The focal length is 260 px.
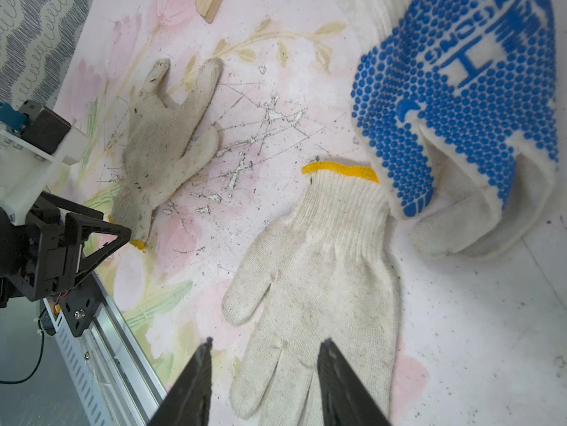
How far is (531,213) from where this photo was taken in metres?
0.17

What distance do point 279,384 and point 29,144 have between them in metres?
0.27

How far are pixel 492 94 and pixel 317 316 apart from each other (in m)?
0.17

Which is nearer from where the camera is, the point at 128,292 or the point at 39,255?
the point at 39,255

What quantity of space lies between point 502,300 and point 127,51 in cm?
50.0

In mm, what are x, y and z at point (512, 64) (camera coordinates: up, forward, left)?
(69, 140, -114)

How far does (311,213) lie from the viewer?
0.687 ft

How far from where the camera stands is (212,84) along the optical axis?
0.938 feet

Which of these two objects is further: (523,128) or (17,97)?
(17,97)

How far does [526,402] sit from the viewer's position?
15.9 centimetres

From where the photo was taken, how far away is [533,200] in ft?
0.54

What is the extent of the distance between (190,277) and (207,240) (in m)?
0.04

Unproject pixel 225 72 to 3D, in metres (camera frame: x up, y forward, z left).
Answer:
(0.144, 0.281, 0.065)

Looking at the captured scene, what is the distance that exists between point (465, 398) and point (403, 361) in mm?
35

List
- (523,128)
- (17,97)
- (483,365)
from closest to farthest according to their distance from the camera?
(523,128)
(483,365)
(17,97)

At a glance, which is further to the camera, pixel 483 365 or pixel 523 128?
pixel 483 365

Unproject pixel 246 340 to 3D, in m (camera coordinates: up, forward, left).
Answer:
(-0.107, 0.236, 0.034)

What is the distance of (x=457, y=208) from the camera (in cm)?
17.6

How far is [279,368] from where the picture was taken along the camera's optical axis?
0.707ft

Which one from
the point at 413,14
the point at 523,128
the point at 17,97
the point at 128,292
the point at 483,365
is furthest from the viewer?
the point at 17,97

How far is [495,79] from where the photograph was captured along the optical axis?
0.14 m

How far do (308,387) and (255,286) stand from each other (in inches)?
3.19

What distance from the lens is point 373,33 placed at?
4.95 inches
